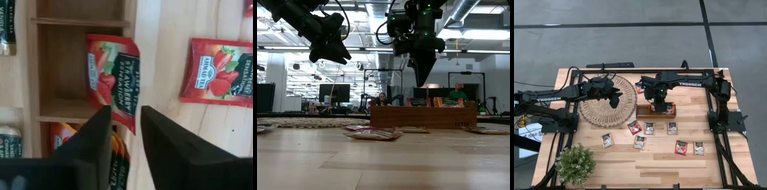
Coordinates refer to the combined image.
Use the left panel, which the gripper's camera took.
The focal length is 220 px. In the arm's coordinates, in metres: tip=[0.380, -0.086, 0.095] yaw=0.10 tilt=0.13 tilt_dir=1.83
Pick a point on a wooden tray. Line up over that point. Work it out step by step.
Wooden tray: pixel (31, 68)
Where the gripper would land: (122, 88)
Offset right in the image ≈ -0.067 m
Offset up in the image ≈ 0.012 m
Image right, in the arm's axes = (cos(yaw), sin(yaw)) = (cos(0.10), sin(0.10)) = (0.995, 0.100)
Image up, in the arm's axes = (-sin(yaw), cos(yaw)) = (-0.100, 0.995)
Move = offset right × image right + offset up × image up = -0.067 × (0.995, 0.100) + 0.012 × (-0.100, 0.995) = (-0.068, 0.005) m
Target = tip + move = (0.380, -0.086) + (-0.068, 0.005) = (0.312, -0.081) m
Length of the move = √((-0.068)² + 0.005²) = 0.068 m
Lined up before the move (within 0.02 m)? 0.068 ≥ 0.02, so no
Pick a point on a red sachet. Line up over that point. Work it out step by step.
Red sachet: pixel (113, 79)
Where the gripper would land: (122, 88)
Offset right in the image ≈ -0.006 m
Offset up in the image ≈ 0.004 m
Image right, in the arm's axes = (cos(yaw), sin(yaw)) = (cos(0.10), sin(0.10)) = (0.995, 0.100)
Image up, in the arm's axes = (-sin(yaw), cos(yaw)) = (-0.100, 0.995)
Move = offset right × image right + offset up × image up = -0.006 × (0.995, 0.100) + 0.004 × (-0.100, 0.995) = (-0.006, 0.003) m
Target = tip + move = (0.380, -0.086) + (-0.006, 0.003) = (0.374, -0.083) m
Length of the move = √((-0.006)² + 0.003²) = 0.007 m
Lined up before the move (within 0.02 m)? 0.007 < 0.02, so yes
